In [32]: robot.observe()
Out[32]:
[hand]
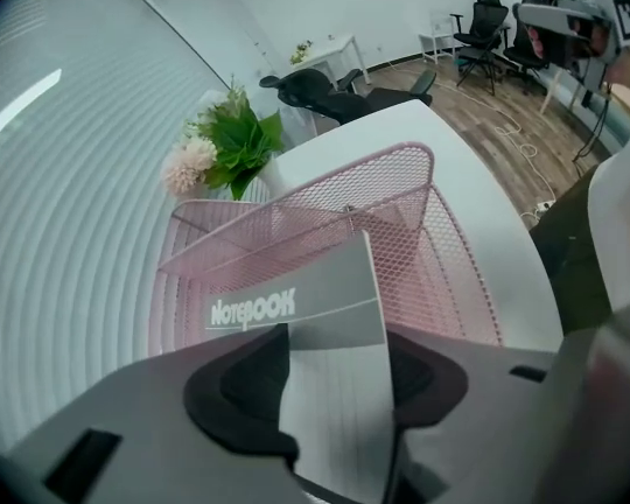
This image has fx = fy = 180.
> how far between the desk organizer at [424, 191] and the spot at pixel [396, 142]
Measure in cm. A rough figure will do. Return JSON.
{"result_cm": 42}
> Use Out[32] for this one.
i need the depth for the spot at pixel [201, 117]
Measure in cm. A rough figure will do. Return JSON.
{"result_cm": 22}
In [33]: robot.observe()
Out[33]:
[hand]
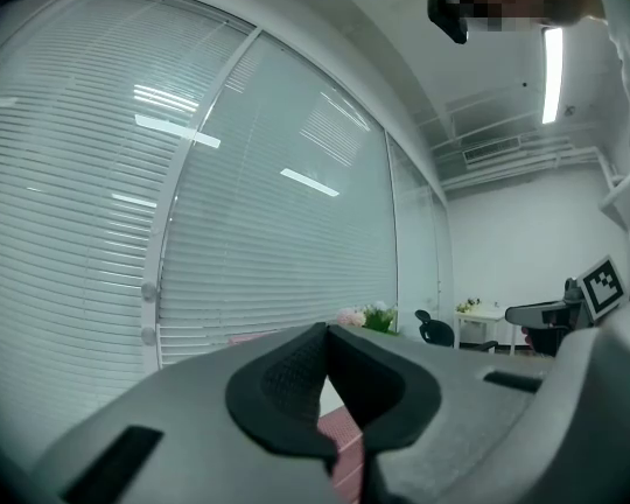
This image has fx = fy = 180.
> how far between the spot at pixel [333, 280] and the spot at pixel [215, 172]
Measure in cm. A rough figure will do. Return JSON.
{"result_cm": 53}
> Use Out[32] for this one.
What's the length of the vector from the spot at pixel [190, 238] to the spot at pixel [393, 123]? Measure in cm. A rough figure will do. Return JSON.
{"result_cm": 63}
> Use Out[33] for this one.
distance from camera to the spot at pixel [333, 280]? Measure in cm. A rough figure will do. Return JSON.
{"result_cm": 66}
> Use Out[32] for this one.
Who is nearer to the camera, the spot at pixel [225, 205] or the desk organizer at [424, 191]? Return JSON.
{"result": "desk organizer at [424, 191]"}
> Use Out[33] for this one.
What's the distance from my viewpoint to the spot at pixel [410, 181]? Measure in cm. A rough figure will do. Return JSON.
{"result_cm": 140}
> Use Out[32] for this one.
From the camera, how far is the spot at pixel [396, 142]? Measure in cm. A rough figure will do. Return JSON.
{"result_cm": 42}
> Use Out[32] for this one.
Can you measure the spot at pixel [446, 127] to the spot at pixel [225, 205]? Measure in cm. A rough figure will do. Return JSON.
{"result_cm": 61}
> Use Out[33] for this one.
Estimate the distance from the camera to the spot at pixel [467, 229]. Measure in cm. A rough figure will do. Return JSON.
{"result_cm": 244}
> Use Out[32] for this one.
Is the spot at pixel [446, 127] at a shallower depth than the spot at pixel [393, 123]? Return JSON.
{"result": true}
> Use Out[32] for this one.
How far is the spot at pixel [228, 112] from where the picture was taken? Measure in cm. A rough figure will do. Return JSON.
{"result_cm": 23}
